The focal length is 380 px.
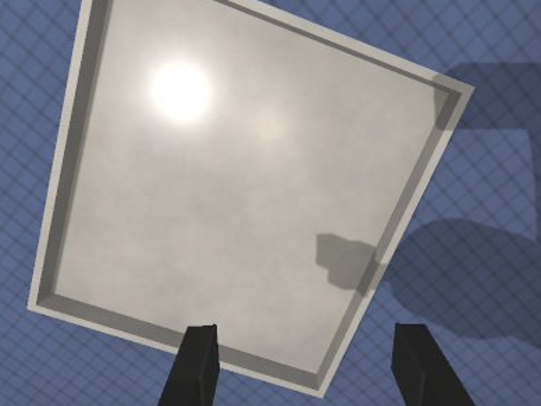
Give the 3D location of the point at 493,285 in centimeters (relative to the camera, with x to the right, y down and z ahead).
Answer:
(21.0, 7.8, 35.3)

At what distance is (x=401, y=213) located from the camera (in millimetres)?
315

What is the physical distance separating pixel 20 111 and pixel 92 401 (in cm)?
29.7

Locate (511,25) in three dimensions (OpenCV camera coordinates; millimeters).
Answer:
(184, -136, 295)

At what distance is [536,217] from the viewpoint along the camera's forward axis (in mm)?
334

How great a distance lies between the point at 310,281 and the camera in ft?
1.159

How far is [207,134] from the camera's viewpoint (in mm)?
320

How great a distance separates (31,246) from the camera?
1.164 feet

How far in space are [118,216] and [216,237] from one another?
0.289 feet

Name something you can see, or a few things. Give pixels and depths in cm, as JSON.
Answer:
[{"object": "tray", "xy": [230, 173], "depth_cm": 32.8}]

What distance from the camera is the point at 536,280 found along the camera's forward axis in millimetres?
350

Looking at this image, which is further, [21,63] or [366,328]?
[366,328]

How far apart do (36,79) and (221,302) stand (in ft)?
0.804

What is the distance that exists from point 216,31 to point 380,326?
0.988ft

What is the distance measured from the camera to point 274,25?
0.297m

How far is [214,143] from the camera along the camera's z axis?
322 millimetres
